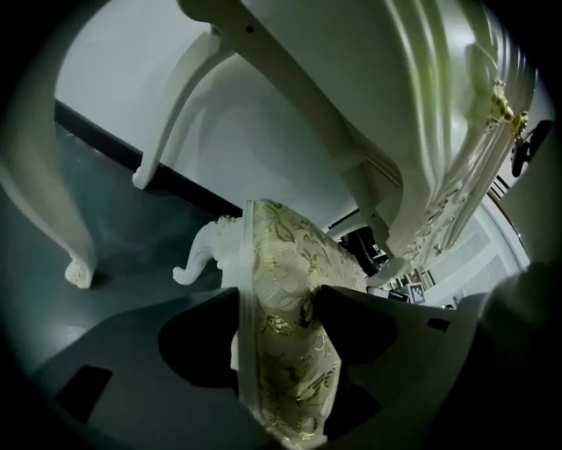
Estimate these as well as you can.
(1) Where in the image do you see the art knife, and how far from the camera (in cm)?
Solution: not in frame
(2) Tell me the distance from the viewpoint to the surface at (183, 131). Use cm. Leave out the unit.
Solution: 31.3
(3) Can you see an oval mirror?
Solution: no
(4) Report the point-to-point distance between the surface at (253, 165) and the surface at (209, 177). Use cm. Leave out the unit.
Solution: 17.4
